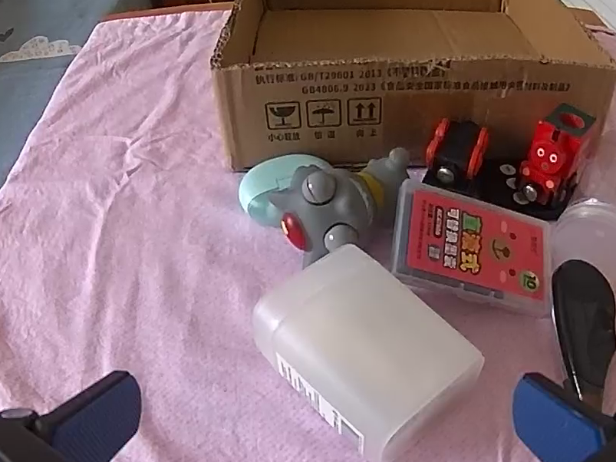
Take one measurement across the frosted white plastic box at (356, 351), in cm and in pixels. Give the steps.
Actual size ≈ 6.4 cm
Edge pixels: (308, 399), (415, 294)
Apparent size = √((415 − 308)² + (399 − 294)²) = 150 px
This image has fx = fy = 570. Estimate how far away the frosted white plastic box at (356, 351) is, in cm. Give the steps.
Depth = focal length × actual size ÷ apparent size = 570 × 6.4 ÷ 150 = 24.3 cm
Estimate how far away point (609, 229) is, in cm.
26.6
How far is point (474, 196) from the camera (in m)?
0.33
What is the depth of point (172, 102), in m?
0.42
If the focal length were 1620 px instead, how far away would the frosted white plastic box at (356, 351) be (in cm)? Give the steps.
Depth = focal length × actual size ÷ apparent size = 1620 × 6.4 ÷ 150 = 69.1 cm
